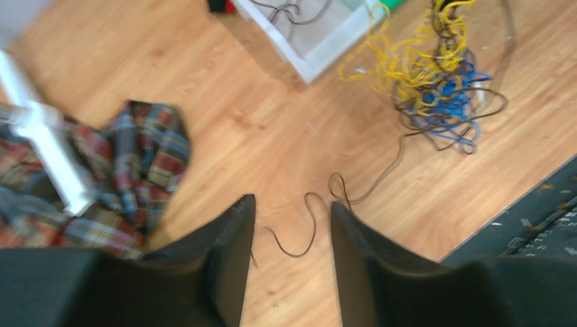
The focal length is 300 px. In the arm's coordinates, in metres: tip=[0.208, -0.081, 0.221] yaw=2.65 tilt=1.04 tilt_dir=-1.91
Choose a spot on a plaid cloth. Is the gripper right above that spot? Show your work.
Plaid cloth: at (133, 154)
Spot straight below the gripper: (338, 208)
Error right in the image ~ -0.253 m
Error up in the image ~ 0.061 m
Image right, in the arm's axes = (cos(yaw), sin(yaw)) = (cos(2.65), sin(2.65)) = (-0.882, 0.472)
Image up, in the arm's axes = (-sin(yaw), cos(yaw)) = (-0.472, -0.882)
Move = error right * image right + error up * image up = -0.253 * (-0.882, 0.472) + 0.061 * (-0.472, -0.882) = (0.194, -0.173) m
Target = tip + move = (0.208, -0.081) + (0.194, -0.173) = (0.402, -0.254) m
Distance to move = sqrt(0.194**2 + (-0.173)**2) = 0.260 m
Lined up (within 0.02 m)? 0.260 >= 0.02, so no
